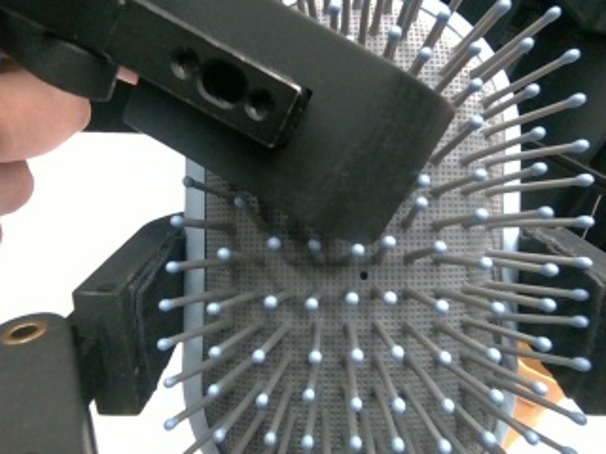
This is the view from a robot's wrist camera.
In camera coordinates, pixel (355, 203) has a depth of 5.7 centimeters.
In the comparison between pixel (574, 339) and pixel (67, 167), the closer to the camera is pixel (574, 339).
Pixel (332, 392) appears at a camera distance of 8.3 centimeters.
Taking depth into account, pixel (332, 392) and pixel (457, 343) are 2.7 centimeters apart.
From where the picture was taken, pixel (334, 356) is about 8.3 centimeters away.
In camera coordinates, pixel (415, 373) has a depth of 8.4 centimeters.
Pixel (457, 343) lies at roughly 8.3 centimeters from the camera.
